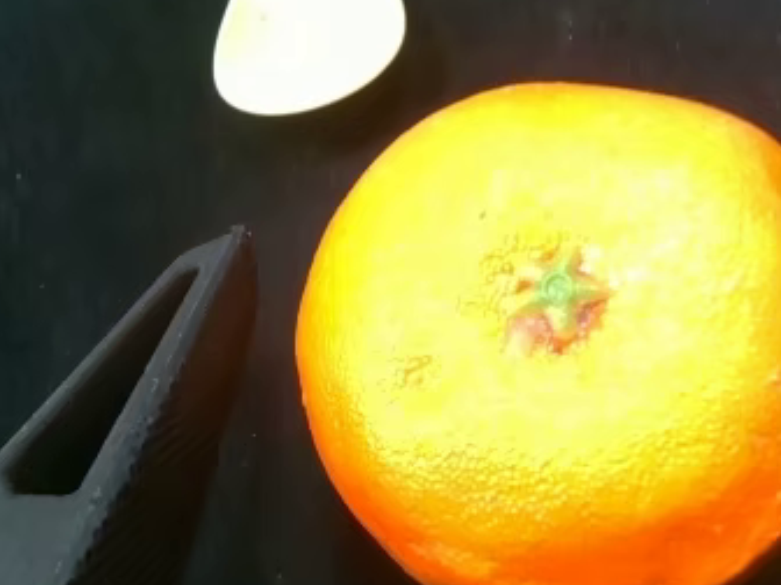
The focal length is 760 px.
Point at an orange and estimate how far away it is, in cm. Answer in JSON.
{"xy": [584, 316], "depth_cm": 8.2}
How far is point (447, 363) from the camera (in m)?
0.08
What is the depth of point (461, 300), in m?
0.09
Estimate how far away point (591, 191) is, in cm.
8.7
